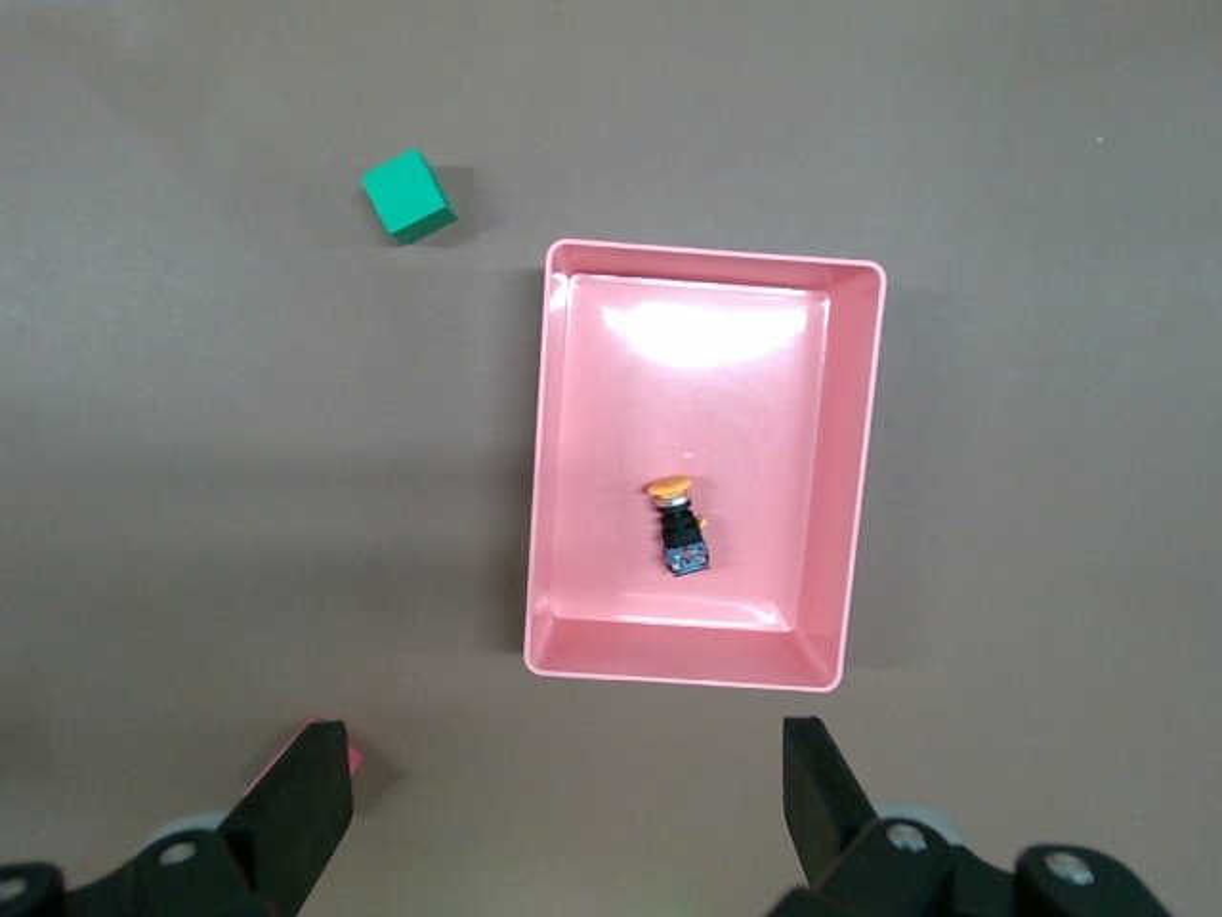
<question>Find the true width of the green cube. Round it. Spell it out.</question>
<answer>five centimetres</answer>
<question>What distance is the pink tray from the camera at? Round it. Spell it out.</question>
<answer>sixty-two centimetres</answer>
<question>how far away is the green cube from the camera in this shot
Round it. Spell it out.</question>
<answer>fifty-six centimetres</answer>
